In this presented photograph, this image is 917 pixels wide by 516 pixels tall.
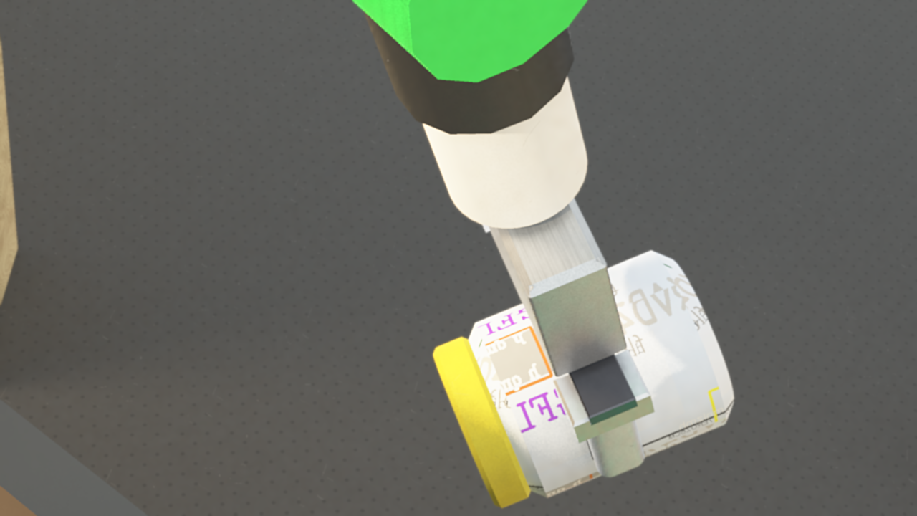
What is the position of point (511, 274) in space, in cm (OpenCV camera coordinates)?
(1.8, 0.6, 53.2)

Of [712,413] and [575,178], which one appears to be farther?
[712,413]

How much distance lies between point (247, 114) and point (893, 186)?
97.0 cm

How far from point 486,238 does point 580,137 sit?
1.650 m

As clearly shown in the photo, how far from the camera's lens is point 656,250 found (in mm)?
2163

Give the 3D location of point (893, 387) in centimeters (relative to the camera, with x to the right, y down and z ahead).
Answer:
(57.3, 17.1, 204.5)

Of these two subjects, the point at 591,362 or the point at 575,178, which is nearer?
the point at 575,178

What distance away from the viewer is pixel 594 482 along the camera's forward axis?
186.4 centimetres

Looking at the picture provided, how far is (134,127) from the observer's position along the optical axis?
218.5cm

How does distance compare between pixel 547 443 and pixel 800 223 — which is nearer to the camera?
pixel 547 443

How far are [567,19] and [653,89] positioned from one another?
6.687 feet

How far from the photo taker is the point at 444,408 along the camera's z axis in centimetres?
191.0

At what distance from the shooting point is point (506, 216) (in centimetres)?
47.9

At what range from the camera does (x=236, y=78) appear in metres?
2.291

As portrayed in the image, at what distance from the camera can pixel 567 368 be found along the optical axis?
514 millimetres

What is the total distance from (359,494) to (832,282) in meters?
0.775

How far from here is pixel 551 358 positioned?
50.6 cm
